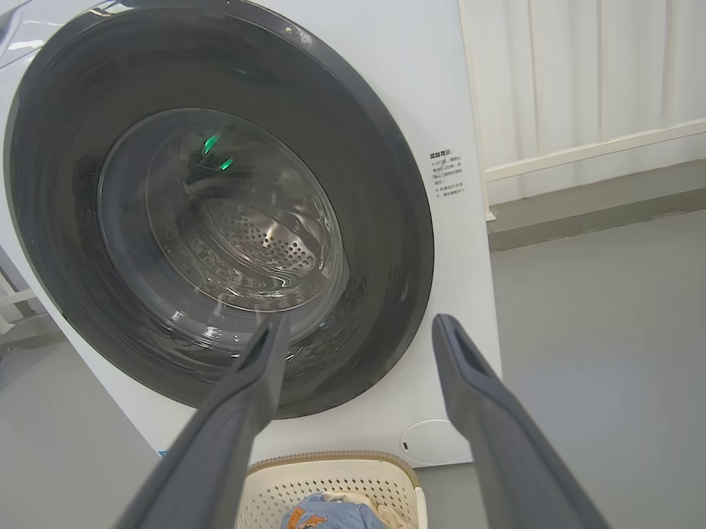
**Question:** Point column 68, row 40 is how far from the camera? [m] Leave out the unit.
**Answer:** 0.298

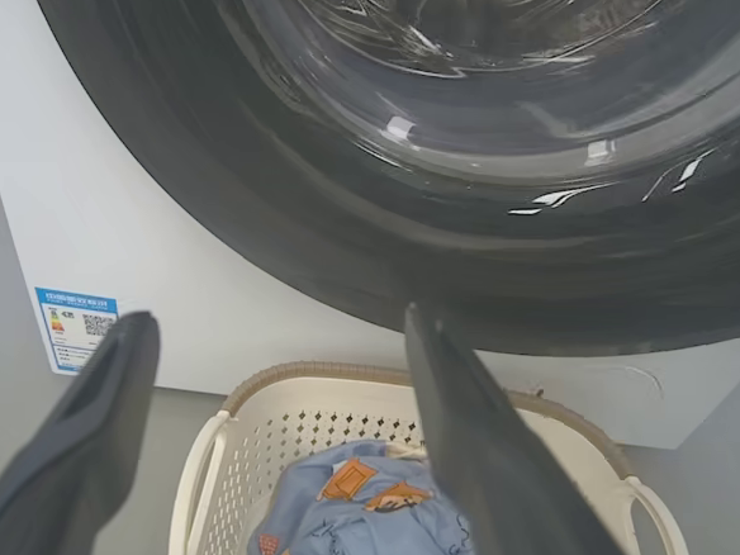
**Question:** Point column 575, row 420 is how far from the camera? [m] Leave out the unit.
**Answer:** 0.465

